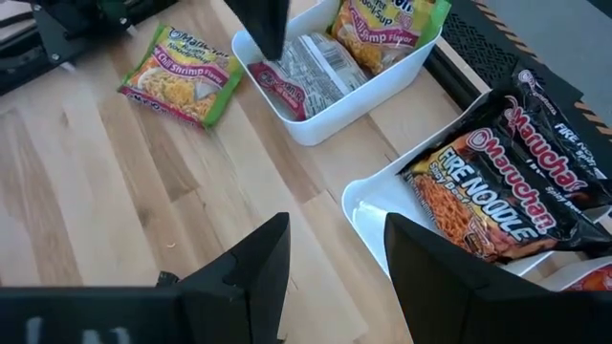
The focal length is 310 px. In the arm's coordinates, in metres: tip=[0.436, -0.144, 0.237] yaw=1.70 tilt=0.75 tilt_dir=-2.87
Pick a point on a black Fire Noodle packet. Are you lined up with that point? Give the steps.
Black Fire Noodle packet: at (507, 186)
Spot straight below the gripper: (352, 274)
Gap right in the image ≈ 0.132 m
Gap up in the image ≈ 0.062 m
Image right, in the arm's axes = (cos(yaw), sin(yaw)) = (cos(1.70), sin(1.70)) = (-0.129, 0.992)
Image up, in the arm's axes = (-sin(yaw), cos(yaw)) = (-0.992, -0.129)
Move = gap right * image right + gap up * image up = 0.132 * (-0.129, 0.992) + 0.062 * (-0.992, -0.129) = (-0.079, 0.123) m
New position = tip + move = (0.436, -0.144) + (-0.079, 0.123) = (0.357, -0.021) m
Length of the move = sqrt((-0.079)^2 + 0.123^2) = 0.146 m
Lined up (within 0.02 m)? 0.146 >= 0.02, so no
